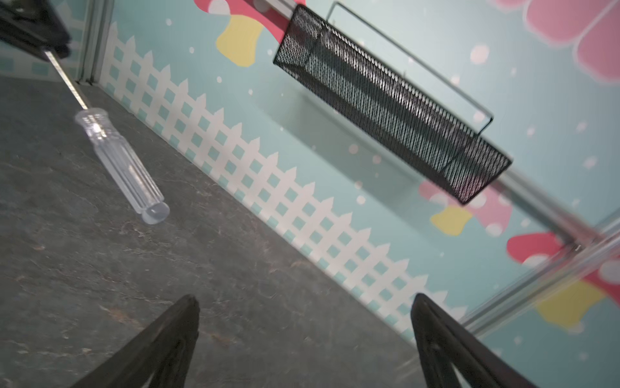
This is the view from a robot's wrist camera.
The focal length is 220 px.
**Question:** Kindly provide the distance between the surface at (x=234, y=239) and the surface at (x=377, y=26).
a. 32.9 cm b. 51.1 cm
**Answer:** b. 51.1 cm

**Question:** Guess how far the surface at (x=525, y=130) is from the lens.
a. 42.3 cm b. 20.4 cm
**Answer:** a. 42.3 cm

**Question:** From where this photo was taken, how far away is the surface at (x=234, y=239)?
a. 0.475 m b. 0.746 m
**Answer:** a. 0.475 m

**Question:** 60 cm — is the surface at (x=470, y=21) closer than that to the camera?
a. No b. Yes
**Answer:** b. Yes

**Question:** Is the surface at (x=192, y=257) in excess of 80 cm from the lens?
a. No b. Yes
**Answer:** a. No

